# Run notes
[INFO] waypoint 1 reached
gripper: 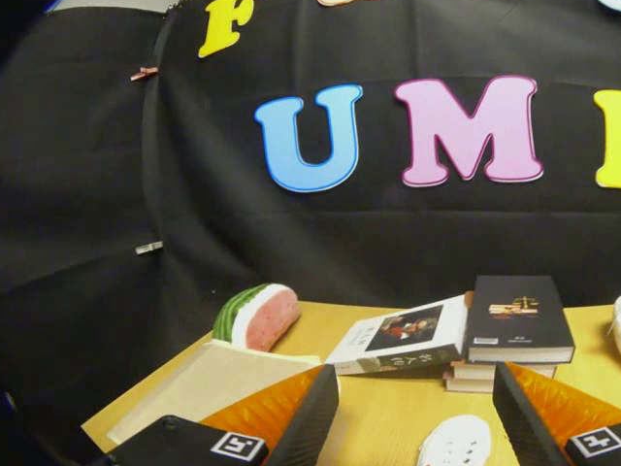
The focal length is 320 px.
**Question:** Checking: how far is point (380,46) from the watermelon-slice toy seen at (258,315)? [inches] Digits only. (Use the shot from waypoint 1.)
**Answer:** 31.8

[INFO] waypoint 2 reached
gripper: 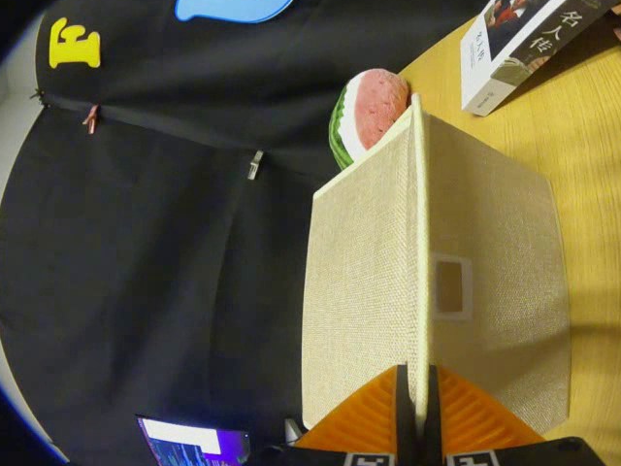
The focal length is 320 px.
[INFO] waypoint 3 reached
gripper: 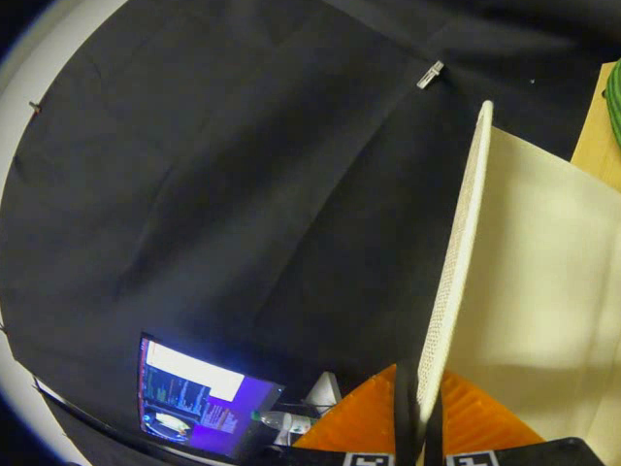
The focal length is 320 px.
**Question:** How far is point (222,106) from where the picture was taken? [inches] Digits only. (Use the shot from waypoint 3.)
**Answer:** 27.2

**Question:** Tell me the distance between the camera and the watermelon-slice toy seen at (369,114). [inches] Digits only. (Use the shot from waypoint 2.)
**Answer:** 19.5

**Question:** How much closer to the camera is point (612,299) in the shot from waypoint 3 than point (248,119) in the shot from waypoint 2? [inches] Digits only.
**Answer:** 32.5

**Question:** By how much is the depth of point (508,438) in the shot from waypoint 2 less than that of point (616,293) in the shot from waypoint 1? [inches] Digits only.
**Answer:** 20.2

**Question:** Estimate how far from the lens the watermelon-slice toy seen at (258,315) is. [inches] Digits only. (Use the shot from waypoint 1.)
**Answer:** 26.7

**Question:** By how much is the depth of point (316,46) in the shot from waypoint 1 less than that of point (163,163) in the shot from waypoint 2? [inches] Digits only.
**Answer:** 9.7

